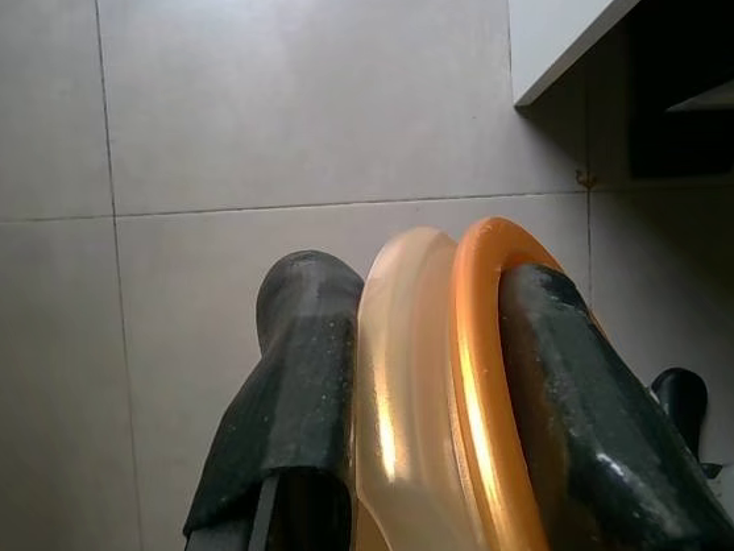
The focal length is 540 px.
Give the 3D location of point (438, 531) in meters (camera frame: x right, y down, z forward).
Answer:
(0.009, 0.033, 0.068)

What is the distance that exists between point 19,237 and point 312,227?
1.234 feet

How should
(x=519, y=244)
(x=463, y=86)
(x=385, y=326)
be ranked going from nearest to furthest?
1. (x=385, y=326)
2. (x=519, y=244)
3. (x=463, y=86)

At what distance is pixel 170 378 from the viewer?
69.1 cm

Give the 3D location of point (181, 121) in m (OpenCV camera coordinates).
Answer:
(-0.228, -0.189, 0.660)

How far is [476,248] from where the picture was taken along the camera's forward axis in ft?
0.292

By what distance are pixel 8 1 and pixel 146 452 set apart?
23.04 inches

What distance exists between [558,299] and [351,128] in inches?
23.45

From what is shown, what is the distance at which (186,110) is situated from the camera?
0.658 metres

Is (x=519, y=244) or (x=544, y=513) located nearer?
(x=544, y=513)

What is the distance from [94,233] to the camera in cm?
68.3

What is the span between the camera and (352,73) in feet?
2.092

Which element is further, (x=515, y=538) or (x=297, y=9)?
(x=297, y=9)

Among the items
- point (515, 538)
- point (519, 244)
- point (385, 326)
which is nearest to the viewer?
point (515, 538)

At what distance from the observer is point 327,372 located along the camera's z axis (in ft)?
0.226

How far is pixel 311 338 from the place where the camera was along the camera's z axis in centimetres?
7.4

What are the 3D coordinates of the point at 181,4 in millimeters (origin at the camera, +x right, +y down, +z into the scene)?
(-224, -328, 646)

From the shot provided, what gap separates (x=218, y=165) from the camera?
2.172 feet

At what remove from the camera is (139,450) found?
27.76 inches

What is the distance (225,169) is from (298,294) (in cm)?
60.9

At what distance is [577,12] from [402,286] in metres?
0.394

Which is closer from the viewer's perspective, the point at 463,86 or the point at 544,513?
the point at 544,513

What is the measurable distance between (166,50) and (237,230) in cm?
23.4
